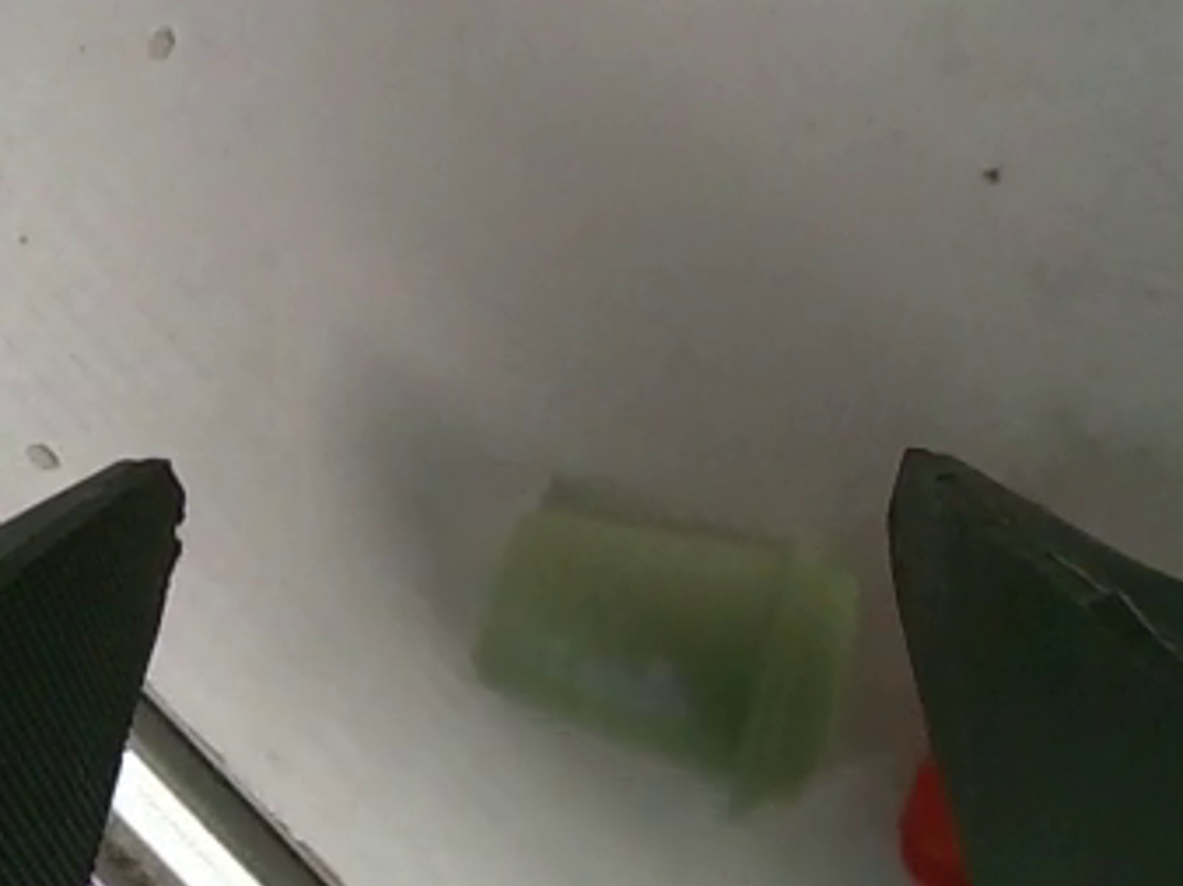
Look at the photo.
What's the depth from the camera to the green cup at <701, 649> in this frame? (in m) Roughly 0.191 meters.
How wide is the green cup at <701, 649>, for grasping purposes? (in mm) It's about 30 millimeters across.
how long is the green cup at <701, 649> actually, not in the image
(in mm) Probably 50 millimeters.
